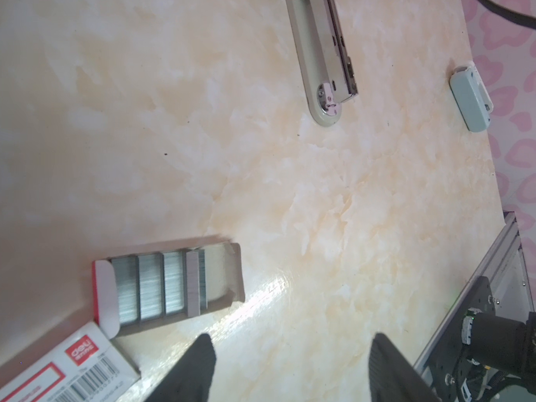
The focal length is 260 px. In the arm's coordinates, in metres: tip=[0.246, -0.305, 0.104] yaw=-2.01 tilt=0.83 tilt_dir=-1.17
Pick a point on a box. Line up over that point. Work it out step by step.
Box: at (57, 396)
Spot straight below the gripper: (203, 298)
Gap right in the image ≈ -0.068 m
Gap up in the image ≈ -0.031 m
Image right, in the arm's axes = (cos(yaw), sin(yaw)) = (cos(-2.01), sin(-2.01)) = (-0.425, -0.905)
Image up, in the arm's axes = (-sin(yaw), cos(yaw)) = (0.905, -0.425)
Move = gap right × image right + gap up × image up = -0.068 × (-0.425, -0.905) + (-0.031) × (0.905, -0.425) = (0.001, 0.075) m
Target = tip + move = (0.246, -0.305) + (0.001, 0.075) = (0.247, -0.230) m
Length of the move = √(0.001² + 0.075²) = 0.075 m
Lined up to begin with (within 0.02 m)? 0.075 ≥ 0.02, so no
